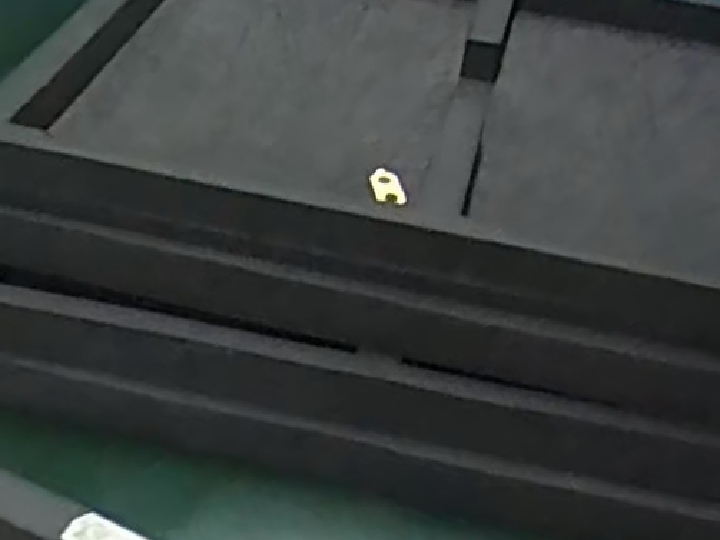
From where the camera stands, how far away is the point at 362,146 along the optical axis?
0.476 metres

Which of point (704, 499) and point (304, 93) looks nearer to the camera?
point (704, 499)

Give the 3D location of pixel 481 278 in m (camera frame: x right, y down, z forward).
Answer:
(0.052, 0.004, 0.405)

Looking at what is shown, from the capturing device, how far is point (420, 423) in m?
0.450

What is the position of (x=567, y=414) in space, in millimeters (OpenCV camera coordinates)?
(94, 65, 429)

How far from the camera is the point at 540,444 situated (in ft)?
1.430

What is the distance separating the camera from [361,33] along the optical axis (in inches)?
21.92

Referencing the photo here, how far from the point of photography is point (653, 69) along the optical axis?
544mm

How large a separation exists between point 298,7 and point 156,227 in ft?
0.683

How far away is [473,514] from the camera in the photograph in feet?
1.442

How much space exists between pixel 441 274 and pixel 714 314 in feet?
0.373

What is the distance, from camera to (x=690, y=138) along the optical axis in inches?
19.47

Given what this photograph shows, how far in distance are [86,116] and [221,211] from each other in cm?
10.8

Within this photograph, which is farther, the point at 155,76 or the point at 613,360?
the point at 155,76

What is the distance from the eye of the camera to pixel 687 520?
1.428 feet

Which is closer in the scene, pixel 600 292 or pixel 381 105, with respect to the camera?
pixel 600 292

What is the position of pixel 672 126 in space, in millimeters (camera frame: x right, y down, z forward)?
(168, -77, 506)

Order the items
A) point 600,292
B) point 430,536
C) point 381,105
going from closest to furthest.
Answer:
point 600,292, point 430,536, point 381,105

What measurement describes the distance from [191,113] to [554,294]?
0.212 metres

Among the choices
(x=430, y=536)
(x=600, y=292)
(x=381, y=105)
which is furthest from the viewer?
(x=381, y=105)

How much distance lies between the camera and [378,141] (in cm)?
47.8

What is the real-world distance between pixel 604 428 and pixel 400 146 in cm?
16.7

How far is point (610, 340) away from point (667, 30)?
10.12 inches
